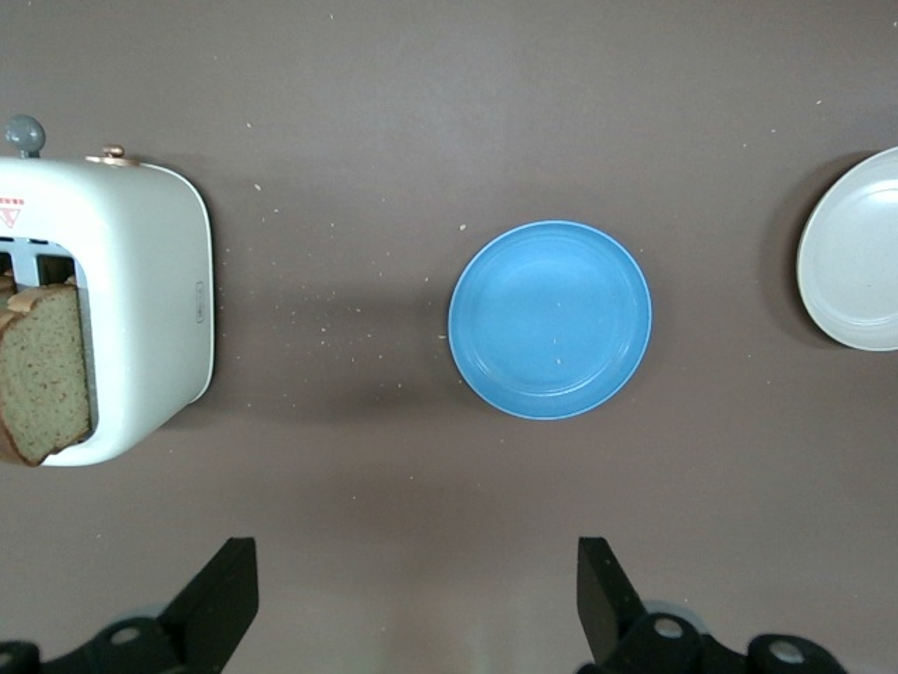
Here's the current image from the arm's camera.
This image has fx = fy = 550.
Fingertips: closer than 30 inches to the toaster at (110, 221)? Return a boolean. True
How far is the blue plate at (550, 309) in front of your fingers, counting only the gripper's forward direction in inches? 15.3 inches ahead.
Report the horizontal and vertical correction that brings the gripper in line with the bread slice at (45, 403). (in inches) That's 10.2 inches to the left and 0.2 inches up.
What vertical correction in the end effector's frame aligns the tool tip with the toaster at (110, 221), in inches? The up/down offset of the toaster at (110, 221) from the tool axis, in gripper coordinates, is 5.0 inches up.
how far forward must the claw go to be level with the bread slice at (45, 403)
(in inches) Around 7.5 inches to go.
